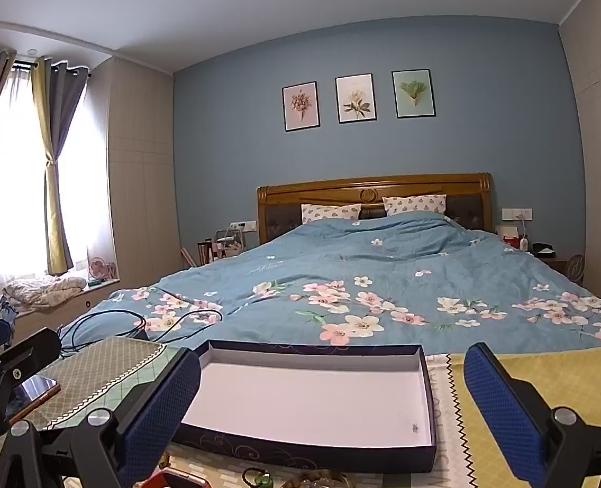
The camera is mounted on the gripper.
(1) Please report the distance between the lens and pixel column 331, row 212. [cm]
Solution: 230.7 centimeters
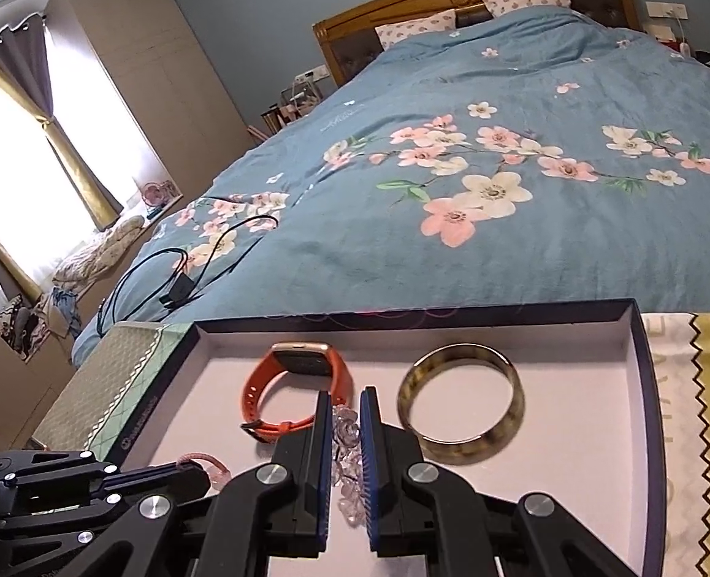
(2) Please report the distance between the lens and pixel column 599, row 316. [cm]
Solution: 15.3 centimeters
